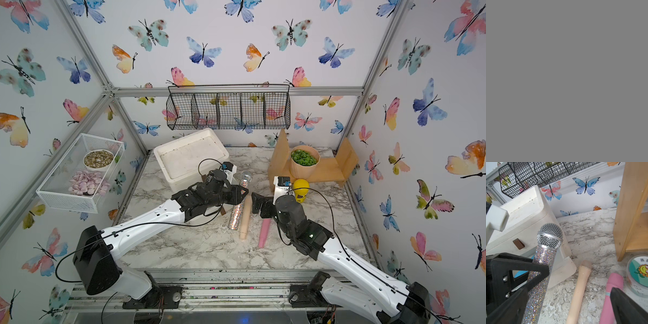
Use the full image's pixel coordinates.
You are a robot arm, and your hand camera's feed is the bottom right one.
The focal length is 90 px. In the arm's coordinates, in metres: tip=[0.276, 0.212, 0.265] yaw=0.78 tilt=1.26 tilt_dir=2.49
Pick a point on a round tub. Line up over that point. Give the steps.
Round tub: pixel (647, 273)
Where the gripper would land: (599, 321)
Error right in the image ≈ 0.144 m
Error up in the image ≈ 0.077 m
Image right, in the arm's axes = (cos(yaw), sin(yaw)) = (cos(0.78), sin(0.78)) = (0.711, 0.703)
Image up, in the arm's axes = (-sin(yaw), cos(yaw)) = (-0.703, 0.711)
Move = error right × image right + error up × image up = 0.144 × (0.711, 0.703) + 0.077 × (-0.703, 0.711) = (0.048, 0.156) m
Target = tip + move = (0.276, 0.212) + (0.048, 0.156) = (0.324, 0.368) m
Length of the move = √(0.048² + 0.156²) = 0.163 m
Already lined up (within 0.02 m)? 0.163 ≥ 0.02, so no
